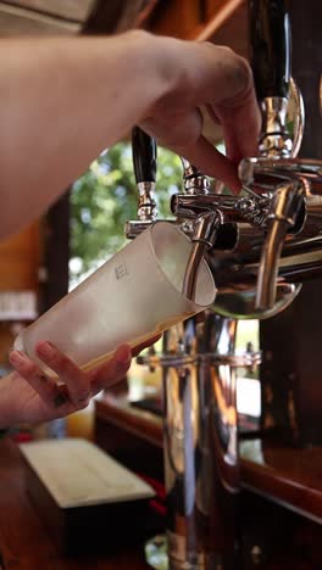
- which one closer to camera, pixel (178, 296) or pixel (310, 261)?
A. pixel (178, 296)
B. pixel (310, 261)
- A. pixel (178, 296)
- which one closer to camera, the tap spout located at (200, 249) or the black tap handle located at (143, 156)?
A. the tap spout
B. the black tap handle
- A. the tap spout
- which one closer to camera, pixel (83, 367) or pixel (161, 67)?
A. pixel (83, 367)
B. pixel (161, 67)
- B. pixel (161, 67)
